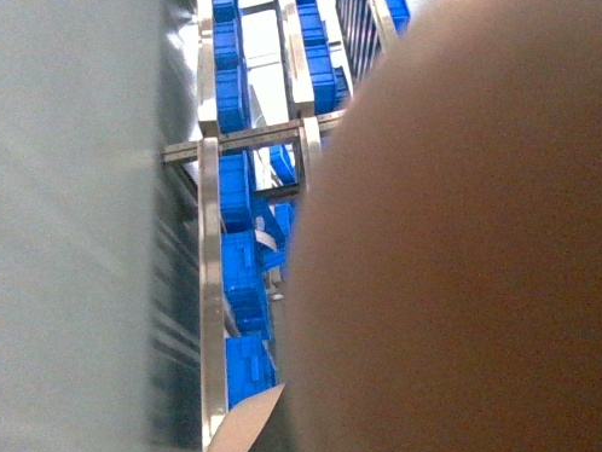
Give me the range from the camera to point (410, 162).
roughly 0.063 meters

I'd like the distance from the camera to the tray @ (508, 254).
roughly 0.054 meters

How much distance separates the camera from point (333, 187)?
roughly 0.074 meters

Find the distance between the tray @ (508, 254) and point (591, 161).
roughly 0.014 meters

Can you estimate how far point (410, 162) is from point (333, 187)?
roughly 0.015 meters

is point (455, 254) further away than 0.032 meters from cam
yes

